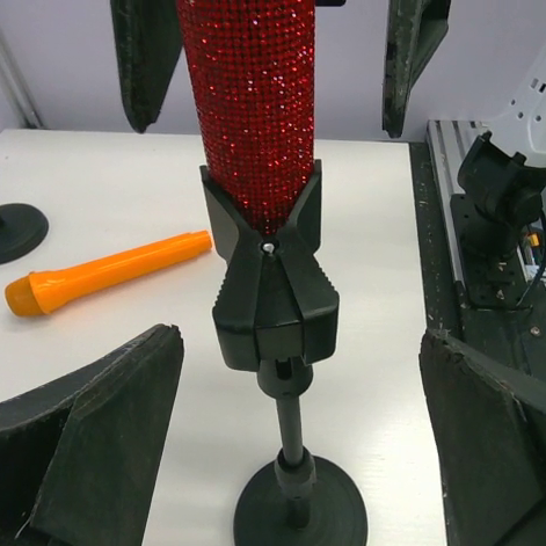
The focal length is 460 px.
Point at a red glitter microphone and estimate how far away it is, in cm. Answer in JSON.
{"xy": [247, 49], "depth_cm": 11.9}
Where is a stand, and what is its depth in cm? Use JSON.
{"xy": [286, 521], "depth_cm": 35.8}
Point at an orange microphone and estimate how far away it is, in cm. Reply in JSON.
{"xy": [36, 295], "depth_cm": 48.8}
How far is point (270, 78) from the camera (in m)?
0.125
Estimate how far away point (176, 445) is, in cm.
41.9
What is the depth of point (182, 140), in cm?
75.3
